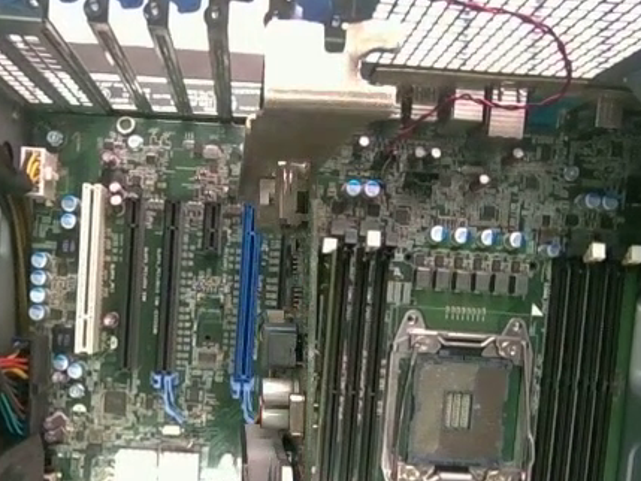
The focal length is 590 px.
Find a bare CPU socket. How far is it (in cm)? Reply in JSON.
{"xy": [459, 405], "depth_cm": 31.2}
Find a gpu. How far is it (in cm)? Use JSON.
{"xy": [272, 478], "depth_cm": 13.6}
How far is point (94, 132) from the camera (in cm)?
30.5
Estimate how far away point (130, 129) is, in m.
0.304
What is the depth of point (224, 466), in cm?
31.5
